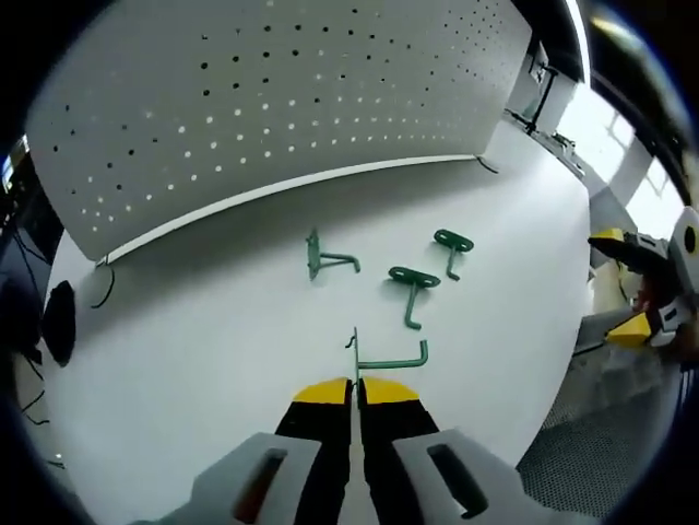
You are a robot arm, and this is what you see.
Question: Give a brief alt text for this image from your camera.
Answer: Robot gripper over pegboard hooks on a table

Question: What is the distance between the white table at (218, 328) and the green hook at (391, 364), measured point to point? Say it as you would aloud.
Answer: thirteen centimetres

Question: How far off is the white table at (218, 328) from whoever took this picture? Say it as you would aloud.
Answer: fifteen centimetres

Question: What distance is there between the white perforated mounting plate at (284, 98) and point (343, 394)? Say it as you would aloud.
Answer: twenty-three centimetres

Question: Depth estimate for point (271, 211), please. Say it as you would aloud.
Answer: twenty-two centimetres

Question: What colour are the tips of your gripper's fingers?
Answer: The tips are yellow and black.

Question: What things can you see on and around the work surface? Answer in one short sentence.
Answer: I can see hooks, a table, a perforated board, my gripper, another gripper at the right, and bright windows.

